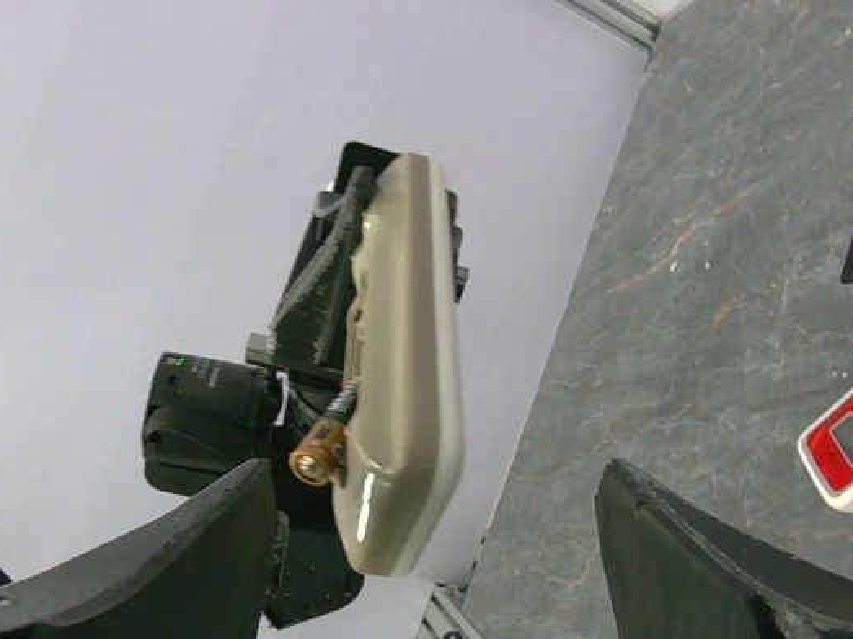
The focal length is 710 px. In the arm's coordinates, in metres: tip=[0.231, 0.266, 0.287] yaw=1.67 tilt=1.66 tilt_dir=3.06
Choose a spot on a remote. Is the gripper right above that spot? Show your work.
Remote: pixel (408, 361)
Spot straight below the gripper: (435, 472)
Error right in the picture: about 0.009 m, ignoring height (the point only appears left of the landing spot because of the viewpoint)
Error up in the picture: about 0.021 m
Picture right, in the arm's axes = (cos(yaw), sin(yaw)) = (cos(1.67), sin(1.67)) = (-0.099, 0.995)
Picture up, in the arm's axes = (-sin(yaw), cos(yaw)) = (-0.995, -0.099)
Move = error right * picture right + error up * picture up = 0.009 * (-0.099, 0.995) + 0.021 * (-0.995, -0.099) = (-0.022, 0.007) m
Goal = tip + move = (0.231, 0.266) + (-0.022, 0.007) = (0.209, 0.273) m
Length of the move = sqrt((-0.022)^2 + 0.007^2) = 0.023 m
Lined up (within 0.02 m)? 0.023 >= 0.02, so no
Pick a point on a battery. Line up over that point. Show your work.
Battery: pixel (320, 458)
Spot straight below the gripper: (435, 472)
Error right in the picture: about -0.018 m
Error up in the picture: about 0.011 m
Picture right, in the arm's axes = (cos(yaw), sin(yaw)) = (cos(1.67), sin(1.67)) = (-0.099, 0.995)
Picture up, in the arm's axes = (-sin(yaw), cos(yaw)) = (-0.995, -0.099)
Move = error right * picture right + error up * picture up = -0.018 * (-0.099, 0.995) + 0.011 * (-0.995, -0.099) = (-0.009, -0.019) m
Goal = tip + move = (0.231, 0.266) + (-0.009, -0.019) = (0.222, 0.247) m
Length of the move = sqrt((-0.009)^2 + (-0.019)^2) = 0.021 m
Lined up before the move (within 0.02 m)? 0.021 >= 0.02, so no
